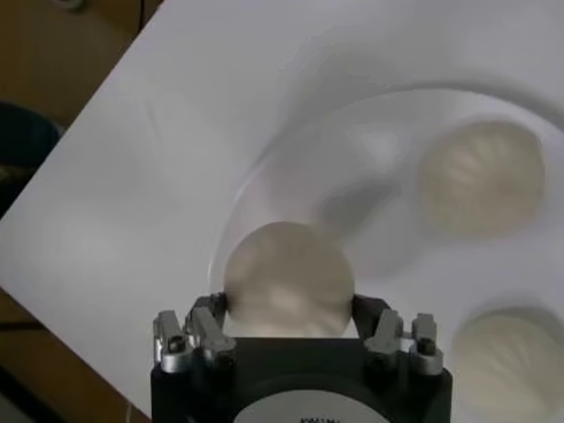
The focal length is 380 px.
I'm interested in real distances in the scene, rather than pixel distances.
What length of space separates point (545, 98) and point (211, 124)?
0.26 metres

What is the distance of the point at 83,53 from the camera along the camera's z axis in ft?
3.50

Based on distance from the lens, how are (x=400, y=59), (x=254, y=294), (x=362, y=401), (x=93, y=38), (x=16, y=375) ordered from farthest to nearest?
(x=16, y=375) → (x=93, y=38) → (x=400, y=59) → (x=254, y=294) → (x=362, y=401)

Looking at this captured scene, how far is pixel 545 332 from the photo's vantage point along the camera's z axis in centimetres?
30.7

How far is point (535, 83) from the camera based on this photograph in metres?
0.29

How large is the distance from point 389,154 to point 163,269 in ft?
0.69

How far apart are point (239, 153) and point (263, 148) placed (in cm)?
2.0

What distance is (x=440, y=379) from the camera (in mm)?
151

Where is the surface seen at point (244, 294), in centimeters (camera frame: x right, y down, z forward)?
(-2.3, 5.1, 23.1)

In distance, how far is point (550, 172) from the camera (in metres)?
0.28

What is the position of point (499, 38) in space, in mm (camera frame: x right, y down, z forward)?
(161, -128, 286)

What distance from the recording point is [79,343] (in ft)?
1.13

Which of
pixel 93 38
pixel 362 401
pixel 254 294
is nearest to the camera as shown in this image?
pixel 362 401

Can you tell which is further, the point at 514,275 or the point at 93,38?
the point at 93,38

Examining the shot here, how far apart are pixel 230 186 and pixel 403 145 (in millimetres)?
140

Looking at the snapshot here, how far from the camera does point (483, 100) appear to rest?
27.1cm

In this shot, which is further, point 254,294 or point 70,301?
point 70,301

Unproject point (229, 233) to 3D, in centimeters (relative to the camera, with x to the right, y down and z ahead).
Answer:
(-4.3, 1.8, 31.0)

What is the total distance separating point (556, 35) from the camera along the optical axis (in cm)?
28.4

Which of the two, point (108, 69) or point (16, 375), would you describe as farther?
point (16, 375)

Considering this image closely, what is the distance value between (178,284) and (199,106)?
5.98 inches

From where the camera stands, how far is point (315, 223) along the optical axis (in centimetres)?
30.8

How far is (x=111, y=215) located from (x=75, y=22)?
1002mm
